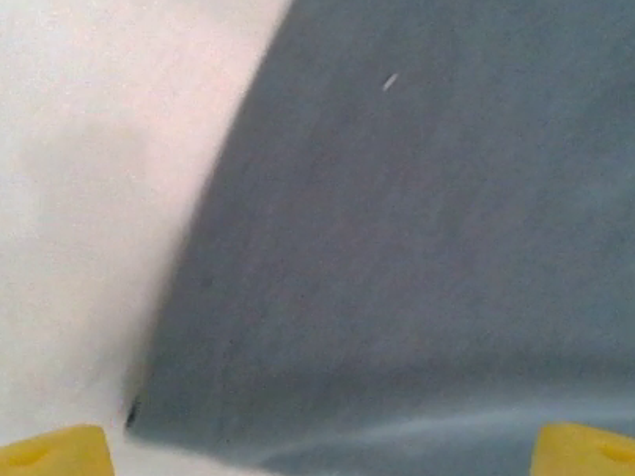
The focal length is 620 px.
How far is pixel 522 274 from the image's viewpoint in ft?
0.710

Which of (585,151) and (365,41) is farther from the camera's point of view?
(585,151)

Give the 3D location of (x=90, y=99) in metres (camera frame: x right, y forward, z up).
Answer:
(-0.061, 0.163, 0.037)

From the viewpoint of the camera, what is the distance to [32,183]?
161 mm

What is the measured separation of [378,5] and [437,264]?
84 millimetres

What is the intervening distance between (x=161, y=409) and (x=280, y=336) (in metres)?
0.040

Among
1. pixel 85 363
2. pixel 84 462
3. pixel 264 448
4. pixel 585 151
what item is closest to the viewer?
pixel 84 462

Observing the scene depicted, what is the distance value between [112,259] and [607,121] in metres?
0.176

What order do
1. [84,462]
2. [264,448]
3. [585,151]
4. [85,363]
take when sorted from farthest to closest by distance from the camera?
[585,151], [264,448], [85,363], [84,462]

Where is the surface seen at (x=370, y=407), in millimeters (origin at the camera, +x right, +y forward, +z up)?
(17, 201, -55)

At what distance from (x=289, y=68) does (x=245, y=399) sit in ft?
0.327

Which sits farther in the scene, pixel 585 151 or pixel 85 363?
pixel 585 151

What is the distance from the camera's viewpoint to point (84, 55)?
0.161m

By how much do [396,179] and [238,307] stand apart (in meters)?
0.064

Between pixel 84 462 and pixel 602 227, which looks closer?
pixel 84 462

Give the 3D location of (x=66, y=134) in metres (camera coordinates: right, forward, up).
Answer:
(-0.066, 0.162, 0.028)

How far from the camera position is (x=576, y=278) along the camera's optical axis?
0.224m

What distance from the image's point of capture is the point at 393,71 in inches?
7.56

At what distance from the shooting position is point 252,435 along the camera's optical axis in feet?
0.619

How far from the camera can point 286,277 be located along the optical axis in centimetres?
18.7

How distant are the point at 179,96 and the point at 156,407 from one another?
0.291 ft

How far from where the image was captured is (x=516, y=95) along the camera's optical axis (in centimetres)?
20.8

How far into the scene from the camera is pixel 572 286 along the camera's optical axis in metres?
0.224
